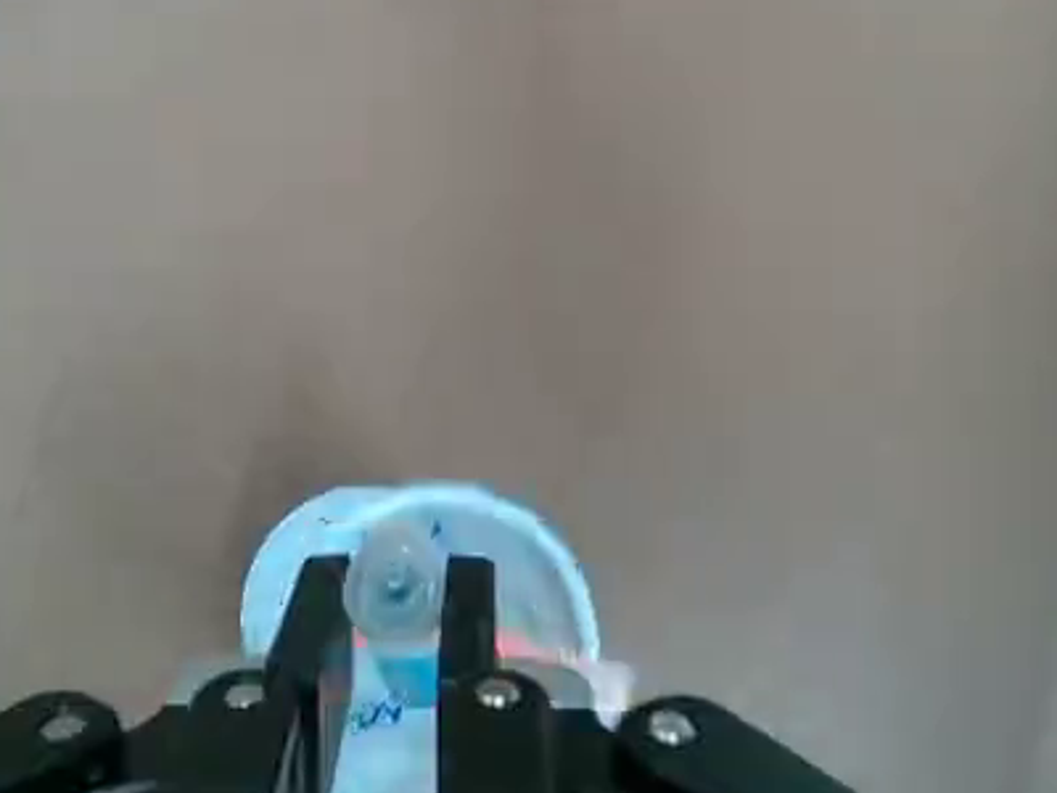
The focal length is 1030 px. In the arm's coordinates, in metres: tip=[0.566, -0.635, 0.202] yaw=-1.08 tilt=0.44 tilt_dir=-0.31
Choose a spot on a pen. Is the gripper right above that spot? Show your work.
Pen: at (395, 585)
Spot straight below the gripper: (402, 614)
Offset right in the picture ≈ -0.002 m
Offset up in the picture ≈ 0.005 m
Picture right, in the arm's axes = (cos(yaw), sin(yaw)) = (cos(-1.08), sin(-1.08)) = (0.471, -0.882)
Picture up, in the arm's axes = (-sin(yaw), cos(yaw)) = (0.882, 0.471)
Move = offset right × picture right + offset up × picture up = -0.002 × (0.471, -0.882) + 0.005 × (0.882, 0.471) = (0.003, 0.004) m
New position = tip + move = (0.566, -0.635) + (0.003, 0.004) = (0.569, -0.631) m
Distance to move = √(0.003² + 0.004²) = 0.005 m
Lined up (within 0.02 m)? 0.005 < 0.02, so yes
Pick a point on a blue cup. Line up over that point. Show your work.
Blue cup: at (548, 601)
Spot straight below the gripper: (402, 614)
Offset right in the picture ≈ 0.045 m
Offset up in the picture ≈ -0.006 m
Picture right, in the arm's axes = (cos(yaw), sin(yaw)) = (cos(-1.08), sin(-1.08)) = (0.471, -0.882)
Picture up, in the arm's axes = (-sin(yaw), cos(yaw)) = (0.882, 0.471)
Move = offset right × picture right + offset up × picture up = 0.045 × (0.471, -0.882) + (-0.006) × (0.882, 0.471) = (0.016, -0.043) m
New position = tip + move = (0.566, -0.635) + (0.016, -0.043) = (0.582, -0.678) m
Distance to move = √(0.016² + (-0.043)²) = 0.046 m
Already lined up (within 0.02 m)? 0.046 ≥ 0.02, so no
